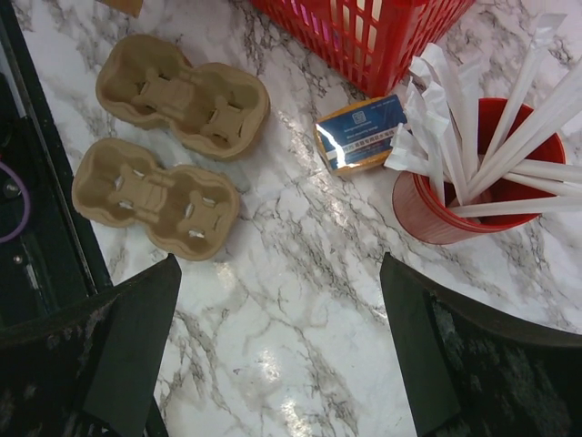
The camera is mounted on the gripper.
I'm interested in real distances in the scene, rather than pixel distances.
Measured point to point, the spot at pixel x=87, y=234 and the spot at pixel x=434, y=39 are 50.2 cm apart.
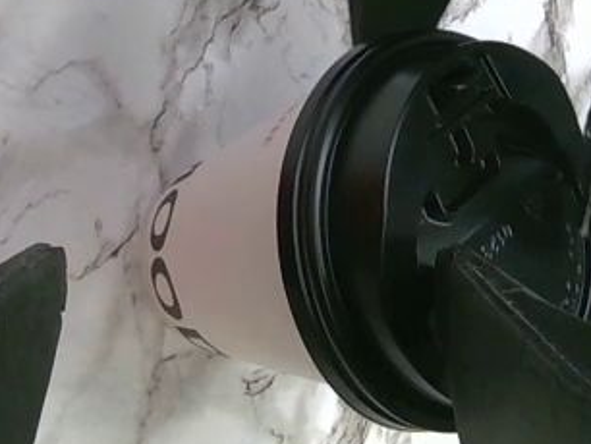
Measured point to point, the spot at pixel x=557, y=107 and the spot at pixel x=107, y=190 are 13.9 cm apart.
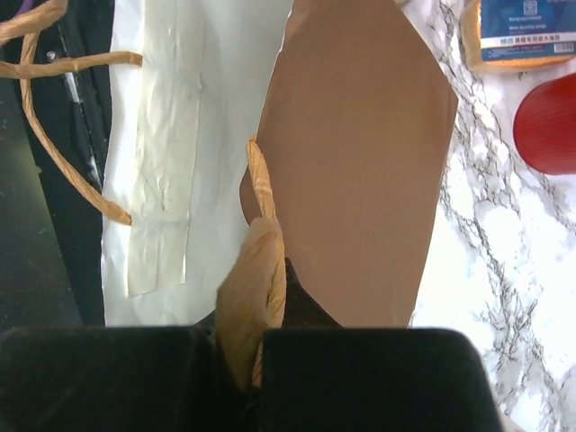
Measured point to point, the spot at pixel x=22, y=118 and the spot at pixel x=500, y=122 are 52.2 cm apart.
